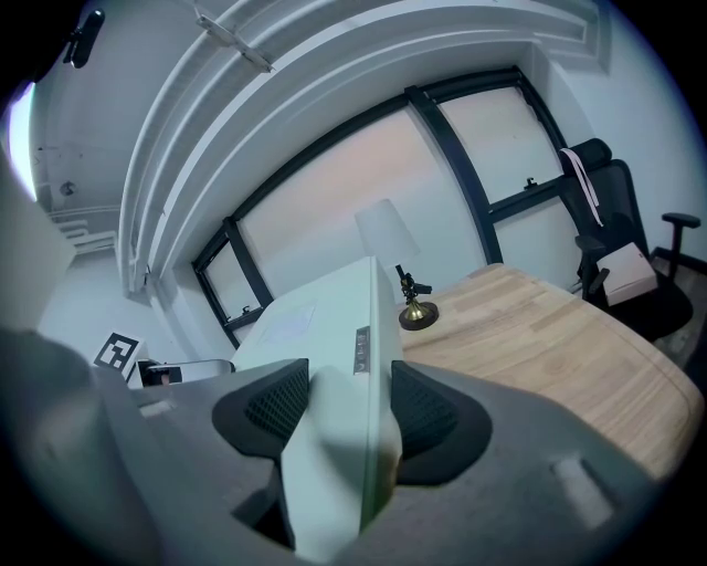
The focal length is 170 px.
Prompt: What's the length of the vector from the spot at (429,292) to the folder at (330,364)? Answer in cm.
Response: roughly 44 cm

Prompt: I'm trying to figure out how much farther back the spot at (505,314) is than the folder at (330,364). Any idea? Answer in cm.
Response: The gap is 20 cm.

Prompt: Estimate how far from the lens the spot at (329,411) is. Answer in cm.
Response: It's about 9 cm away.

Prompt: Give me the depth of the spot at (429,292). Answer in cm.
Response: Its depth is about 48 cm.

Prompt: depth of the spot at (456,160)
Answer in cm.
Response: Roughly 70 cm from the viewpoint.

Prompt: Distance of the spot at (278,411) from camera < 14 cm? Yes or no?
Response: yes

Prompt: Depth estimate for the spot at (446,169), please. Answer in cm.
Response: Its depth is about 78 cm.

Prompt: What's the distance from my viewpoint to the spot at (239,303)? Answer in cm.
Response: That's 156 cm.

